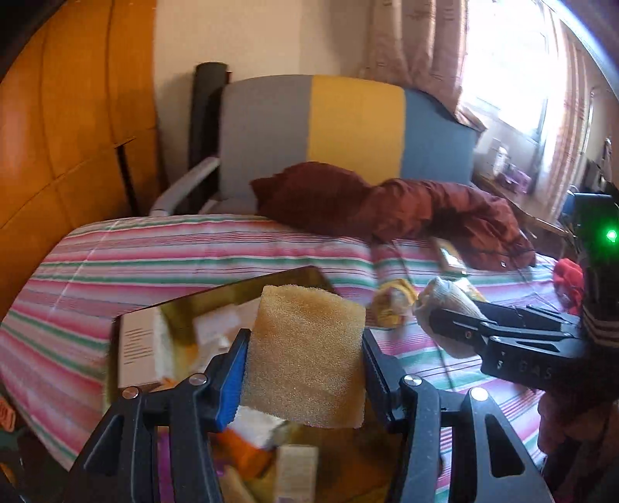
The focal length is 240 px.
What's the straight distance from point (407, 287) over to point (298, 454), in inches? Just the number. 9.2
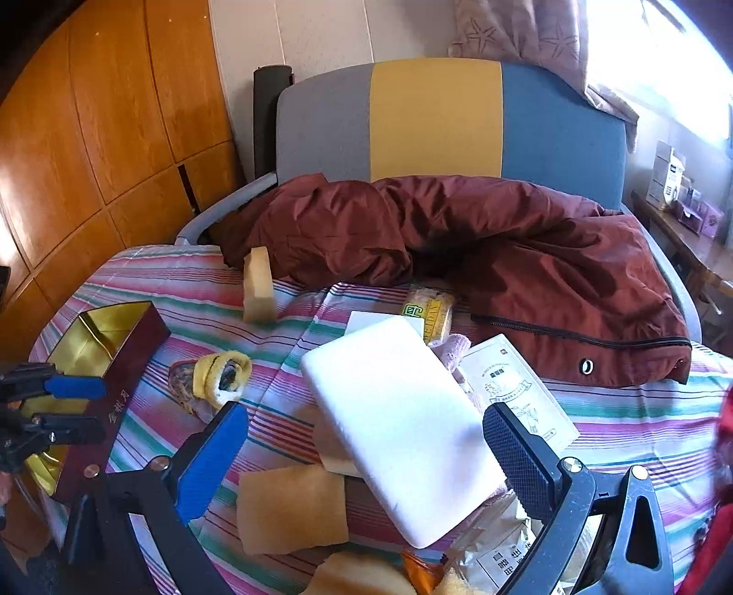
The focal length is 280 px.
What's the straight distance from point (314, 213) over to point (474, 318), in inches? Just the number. 7.1
